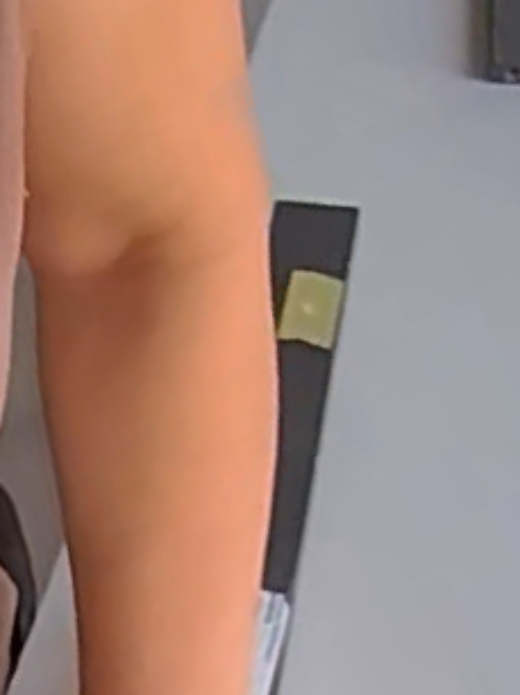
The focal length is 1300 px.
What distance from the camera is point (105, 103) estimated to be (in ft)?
1.148

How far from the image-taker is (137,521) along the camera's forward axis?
430mm

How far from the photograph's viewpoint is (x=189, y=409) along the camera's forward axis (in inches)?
16.70

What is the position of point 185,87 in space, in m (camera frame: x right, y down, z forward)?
(-0.021, -0.072, 0.361)

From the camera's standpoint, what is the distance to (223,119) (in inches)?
14.81

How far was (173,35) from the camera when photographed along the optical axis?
13.62 inches

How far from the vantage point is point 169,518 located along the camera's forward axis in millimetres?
431

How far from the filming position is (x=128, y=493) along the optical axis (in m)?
0.430

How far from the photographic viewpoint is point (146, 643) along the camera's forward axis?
1.424 feet

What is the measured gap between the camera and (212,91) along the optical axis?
36.9 cm
